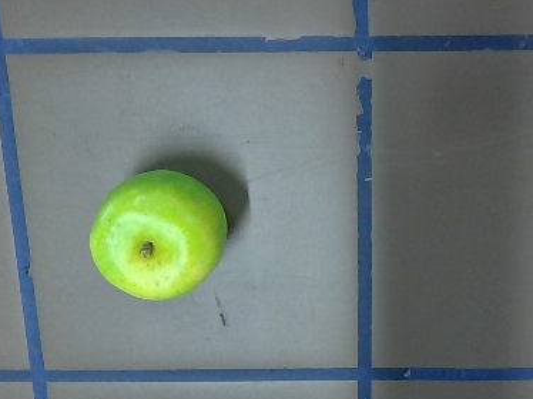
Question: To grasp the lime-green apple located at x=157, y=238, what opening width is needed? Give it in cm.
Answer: It's about 8cm across.

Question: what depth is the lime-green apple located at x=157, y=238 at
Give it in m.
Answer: Somewhere near 0.40m.

